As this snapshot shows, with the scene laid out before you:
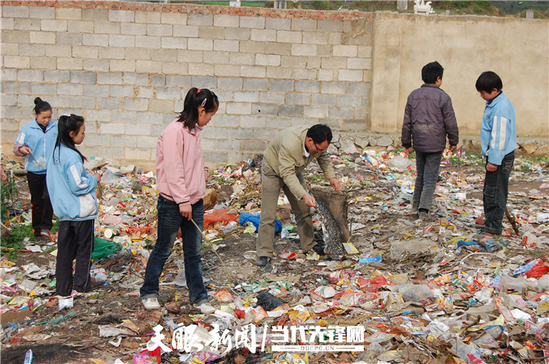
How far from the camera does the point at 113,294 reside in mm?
4555

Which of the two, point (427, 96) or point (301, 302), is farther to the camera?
point (427, 96)

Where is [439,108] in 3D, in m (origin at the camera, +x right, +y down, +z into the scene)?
(1.98, -0.88, 5.91)

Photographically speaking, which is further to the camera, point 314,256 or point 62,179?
point 314,256

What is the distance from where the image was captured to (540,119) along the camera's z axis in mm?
10203

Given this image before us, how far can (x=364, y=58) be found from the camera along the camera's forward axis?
9.61 meters

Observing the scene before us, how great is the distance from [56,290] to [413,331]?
3.13 metres

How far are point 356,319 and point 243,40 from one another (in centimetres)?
685

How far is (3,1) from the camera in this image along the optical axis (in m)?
9.47

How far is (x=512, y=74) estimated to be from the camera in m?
10.0

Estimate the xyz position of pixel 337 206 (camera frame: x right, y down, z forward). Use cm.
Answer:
(70, 27, 545)

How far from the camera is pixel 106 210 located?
25.5 feet

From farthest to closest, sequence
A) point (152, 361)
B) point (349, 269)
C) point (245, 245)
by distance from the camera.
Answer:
point (245, 245) > point (349, 269) > point (152, 361)

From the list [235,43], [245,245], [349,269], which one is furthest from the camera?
[235,43]

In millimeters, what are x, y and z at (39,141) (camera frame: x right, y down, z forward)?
(-2954, -512, 6184)

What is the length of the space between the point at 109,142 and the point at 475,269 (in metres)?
7.43

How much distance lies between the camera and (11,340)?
362cm

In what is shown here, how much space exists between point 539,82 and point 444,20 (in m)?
2.40

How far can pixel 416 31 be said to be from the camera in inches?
382

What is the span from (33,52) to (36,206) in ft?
15.0

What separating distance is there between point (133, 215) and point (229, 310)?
3976mm

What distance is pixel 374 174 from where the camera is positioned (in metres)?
8.83

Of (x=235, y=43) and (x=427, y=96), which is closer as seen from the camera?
(x=427, y=96)
